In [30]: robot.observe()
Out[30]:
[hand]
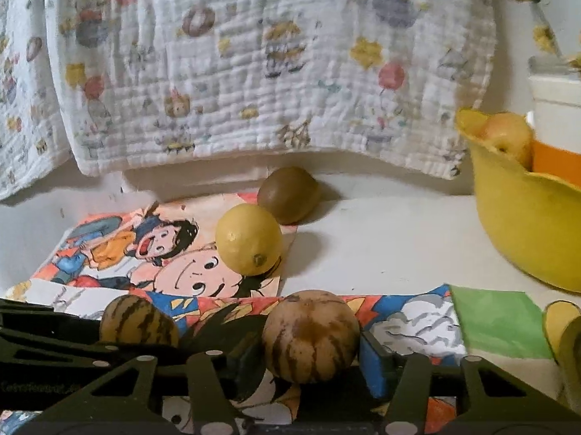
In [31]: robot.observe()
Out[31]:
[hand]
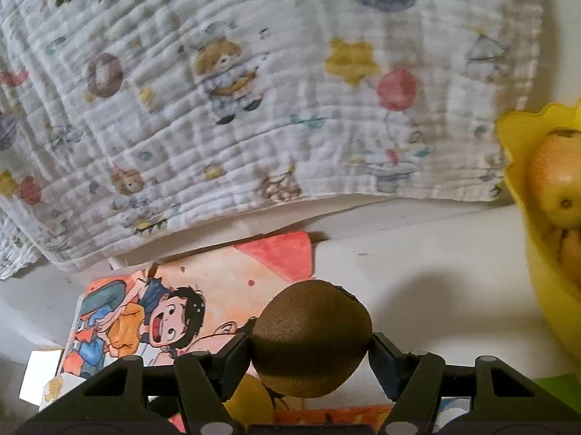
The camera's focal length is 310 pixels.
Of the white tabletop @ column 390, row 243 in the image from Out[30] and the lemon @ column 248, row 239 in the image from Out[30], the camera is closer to the lemon.
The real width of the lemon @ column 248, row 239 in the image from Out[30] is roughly 0.053 metres.
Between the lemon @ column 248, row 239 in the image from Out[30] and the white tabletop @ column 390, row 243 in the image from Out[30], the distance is 0.120 metres.
